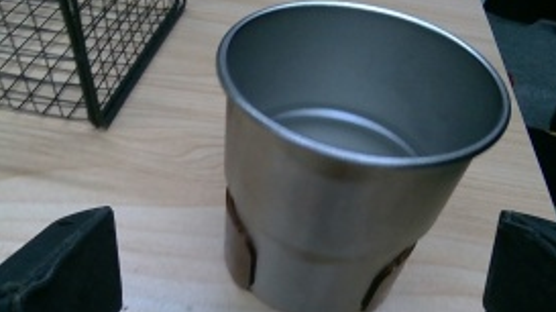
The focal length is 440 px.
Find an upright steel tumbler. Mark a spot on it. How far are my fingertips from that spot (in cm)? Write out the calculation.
Where the fingertips would meet: at (299, 241), depth ~ 11.2 cm
Upright steel tumbler: at (357, 156), depth ~ 9.5 cm
Ahead = object depth - fingertip depth = 9.5 - 11.2 = -1.7 cm
Right of the fingertips ~ 1.1 cm
Down from the fingertips ~ -1.9 cm
Straight-line distance = sqrt(ahead**2 + right**2 + down**2) = sqrt((-1.7)**2 + 1.1**2 + (-1.9)**2) = 2.8 cm
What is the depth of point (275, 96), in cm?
15.7
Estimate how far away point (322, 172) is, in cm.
10.0
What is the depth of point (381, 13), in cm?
14.1
